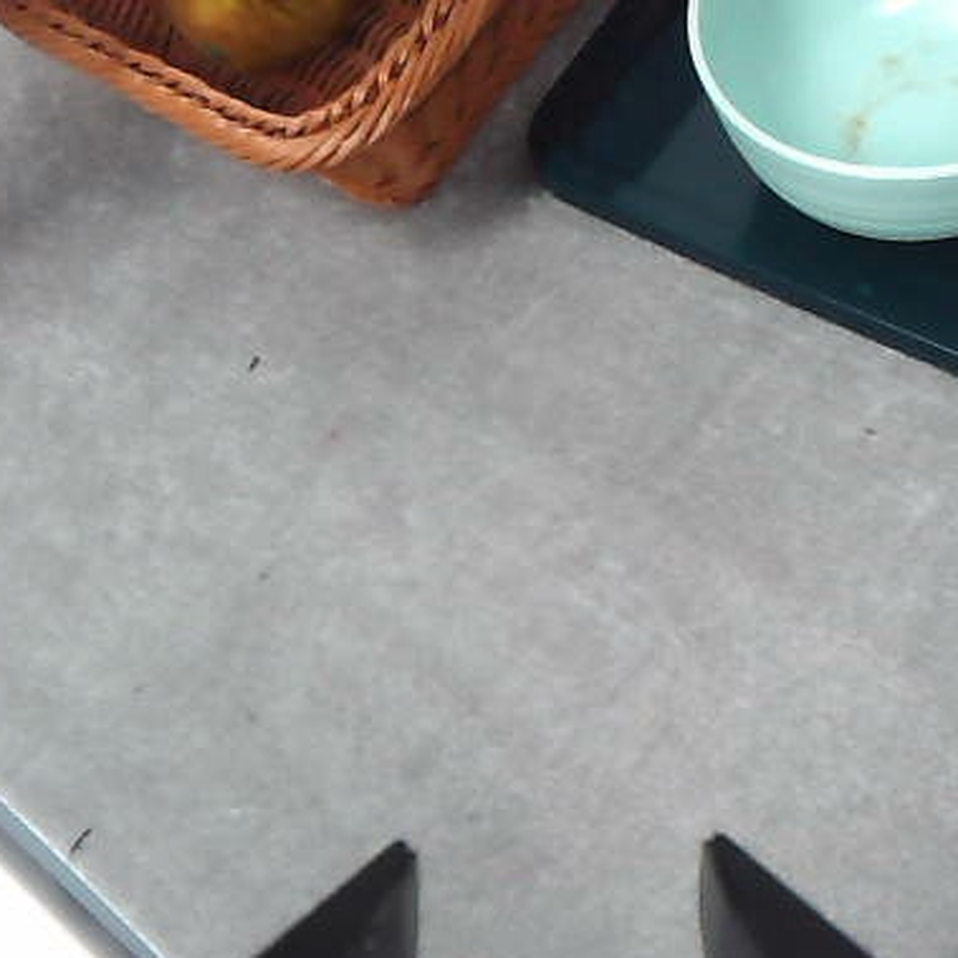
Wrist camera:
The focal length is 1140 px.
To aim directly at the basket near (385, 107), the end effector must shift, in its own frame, up.
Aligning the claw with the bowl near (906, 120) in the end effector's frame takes 10.1 centimetres right and 8.3 centimetres up.
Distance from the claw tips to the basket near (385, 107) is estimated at 25.8 centimetres.
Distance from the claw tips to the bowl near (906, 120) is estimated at 28.6 centimetres.
